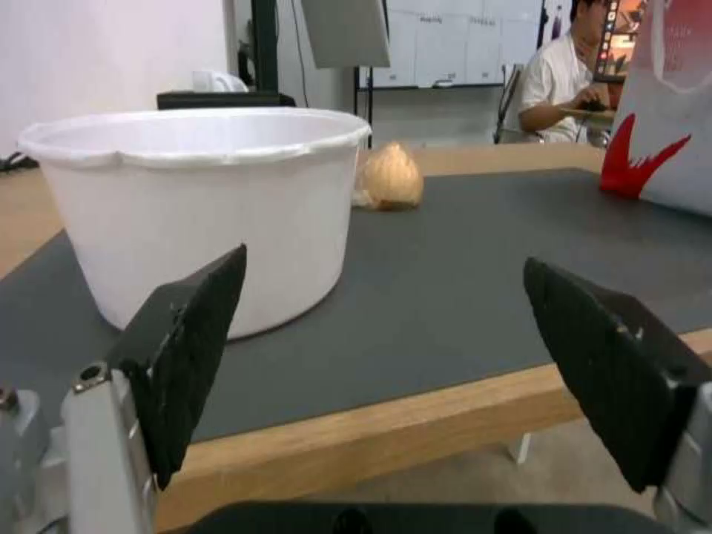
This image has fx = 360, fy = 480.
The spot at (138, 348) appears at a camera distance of 8 centimetres.
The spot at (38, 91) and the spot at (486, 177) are 80 centimetres apart.
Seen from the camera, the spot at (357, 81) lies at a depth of 272 centimetres.
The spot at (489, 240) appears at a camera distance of 37 centimetres.
